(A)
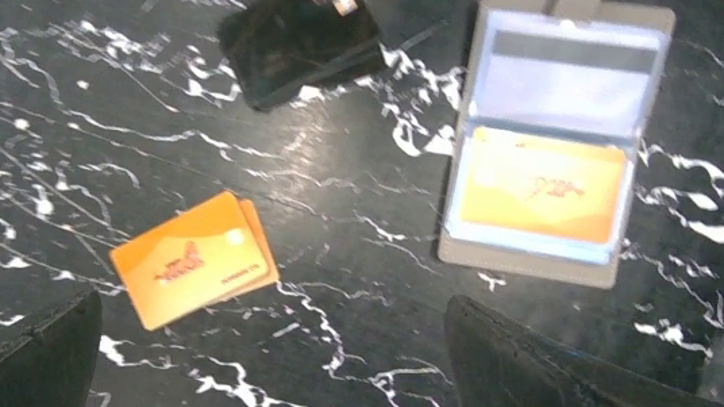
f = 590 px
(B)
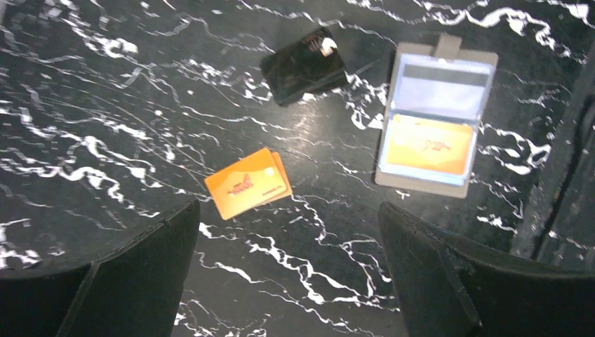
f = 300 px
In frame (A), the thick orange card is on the right.
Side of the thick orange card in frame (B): right.
